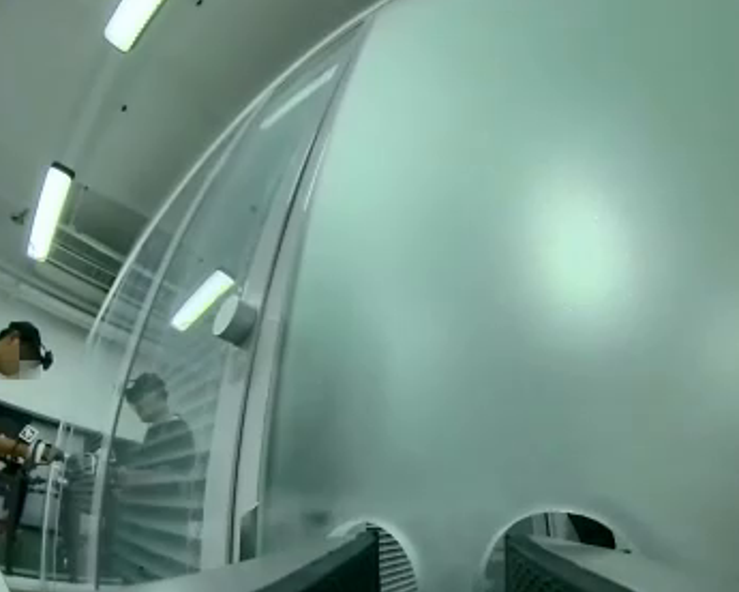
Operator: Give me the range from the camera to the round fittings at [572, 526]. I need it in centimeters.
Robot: It's 7.5 cm away.
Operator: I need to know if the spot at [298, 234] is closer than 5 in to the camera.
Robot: No.
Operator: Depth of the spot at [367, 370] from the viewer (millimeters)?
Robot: Around 141 mm.
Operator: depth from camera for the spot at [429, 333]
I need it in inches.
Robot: It's about 5.1 in away.
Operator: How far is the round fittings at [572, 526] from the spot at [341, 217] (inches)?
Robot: Looks like 8.4 in.
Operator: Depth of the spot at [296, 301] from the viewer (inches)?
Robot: It's roughly 8.1 in from the lens.
